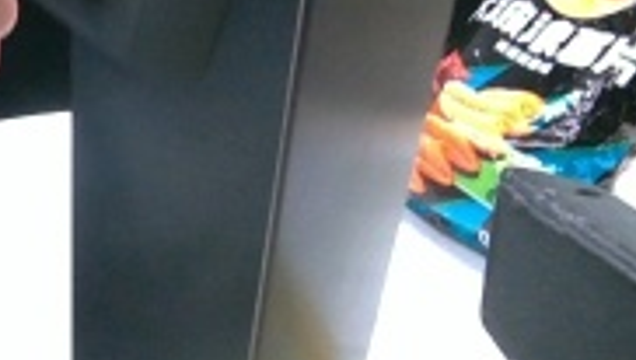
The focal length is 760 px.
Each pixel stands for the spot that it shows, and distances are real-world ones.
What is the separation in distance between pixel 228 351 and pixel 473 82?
0.334 meters

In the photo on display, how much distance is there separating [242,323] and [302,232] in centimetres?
2.1

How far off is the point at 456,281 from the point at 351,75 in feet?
1.036

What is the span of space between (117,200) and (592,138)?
12.85 inches

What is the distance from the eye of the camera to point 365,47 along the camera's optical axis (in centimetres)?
14.1

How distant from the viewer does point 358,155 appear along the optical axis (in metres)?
0.155

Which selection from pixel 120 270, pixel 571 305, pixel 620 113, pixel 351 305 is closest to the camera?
pixel 571 305

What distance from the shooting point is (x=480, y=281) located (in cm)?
44.2

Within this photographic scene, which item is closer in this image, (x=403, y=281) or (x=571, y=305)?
(x=571, y=305)

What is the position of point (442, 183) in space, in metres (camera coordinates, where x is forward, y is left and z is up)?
(0.454, -0.067, -0.002)

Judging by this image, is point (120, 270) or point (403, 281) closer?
point (120, 270)

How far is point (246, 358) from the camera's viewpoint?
149 mm

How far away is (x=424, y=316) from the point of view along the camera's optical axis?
1.358 ft

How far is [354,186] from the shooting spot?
16.0 cm

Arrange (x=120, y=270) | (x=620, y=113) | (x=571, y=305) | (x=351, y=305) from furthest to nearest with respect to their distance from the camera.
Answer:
1. (x=620, y=113)
2. (x=351, y=305)
3. (x=120, y=270)
4. (x=571, y=305)

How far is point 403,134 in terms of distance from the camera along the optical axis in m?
0.173

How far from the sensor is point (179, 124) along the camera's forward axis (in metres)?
0.138

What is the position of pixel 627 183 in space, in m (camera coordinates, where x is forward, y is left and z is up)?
(0.575, -0.205, -0.002)

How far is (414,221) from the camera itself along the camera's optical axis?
0.483 metres

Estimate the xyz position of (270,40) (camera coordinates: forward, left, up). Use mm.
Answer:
(123, 8, 22)

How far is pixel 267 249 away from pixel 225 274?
1.2cm

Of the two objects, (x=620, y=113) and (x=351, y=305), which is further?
(x=620, y=113)

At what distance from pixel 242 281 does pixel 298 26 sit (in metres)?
0.050
